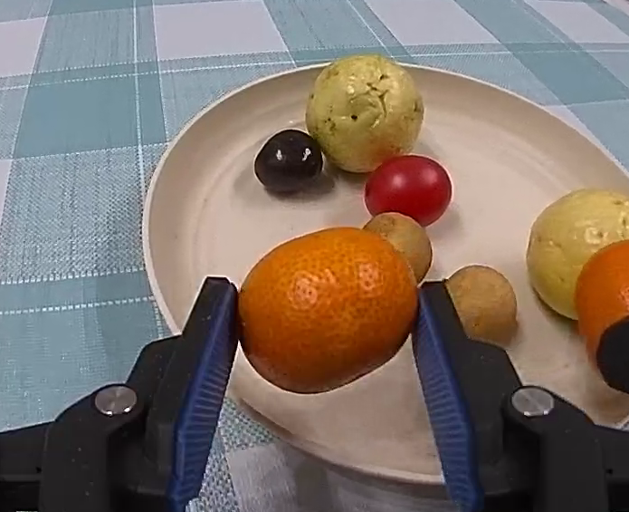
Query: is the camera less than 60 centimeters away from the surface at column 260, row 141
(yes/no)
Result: Yes.
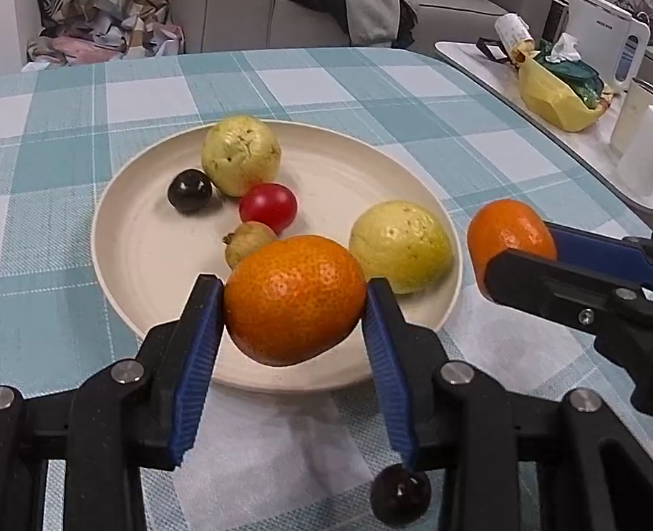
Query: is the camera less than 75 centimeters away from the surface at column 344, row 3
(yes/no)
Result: No.
